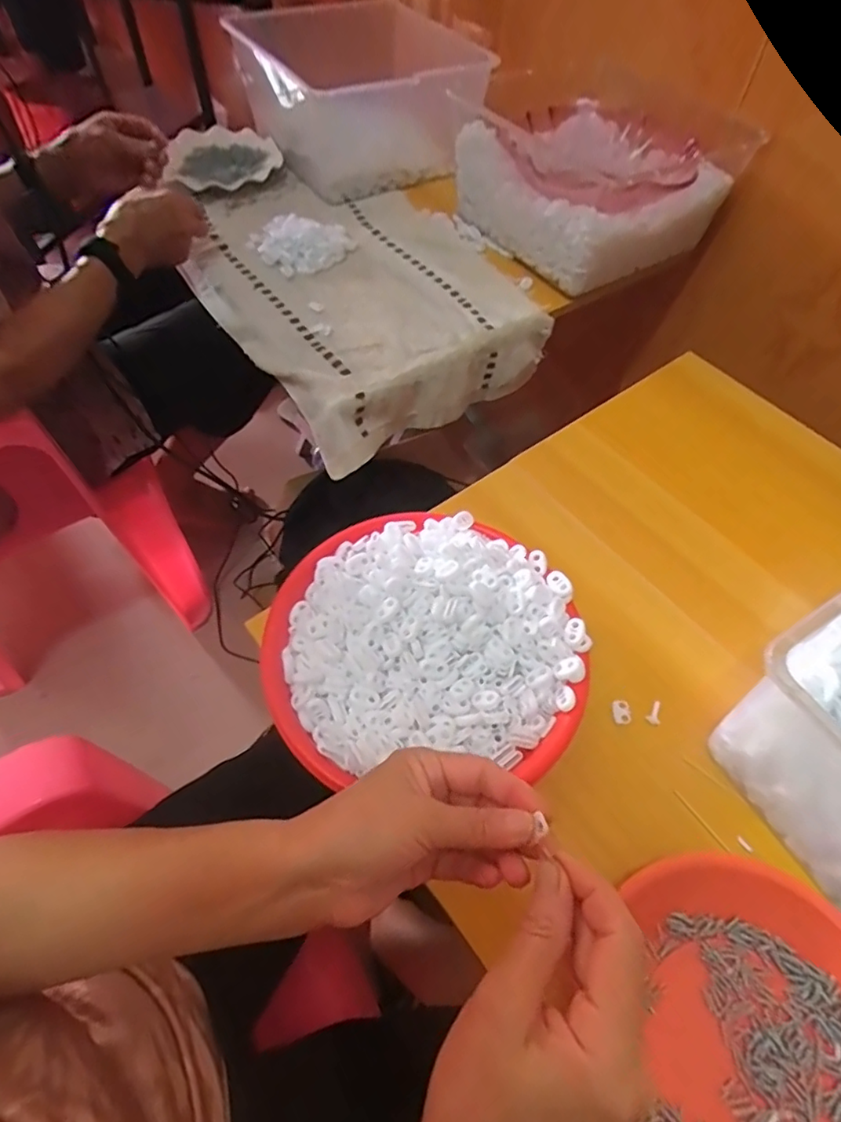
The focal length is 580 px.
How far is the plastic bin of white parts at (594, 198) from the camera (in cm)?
74.6
